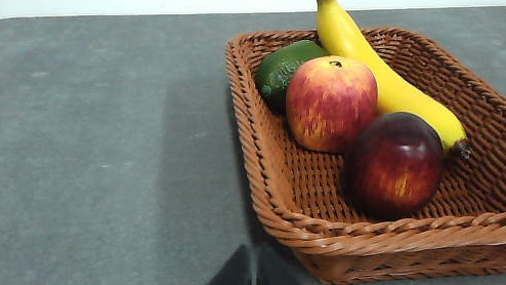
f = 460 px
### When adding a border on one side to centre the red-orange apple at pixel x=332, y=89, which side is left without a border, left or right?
left

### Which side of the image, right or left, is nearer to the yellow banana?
right

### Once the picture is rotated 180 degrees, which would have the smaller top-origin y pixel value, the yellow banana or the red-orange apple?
the red-orange apple

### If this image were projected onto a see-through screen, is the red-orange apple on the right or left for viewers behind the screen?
left

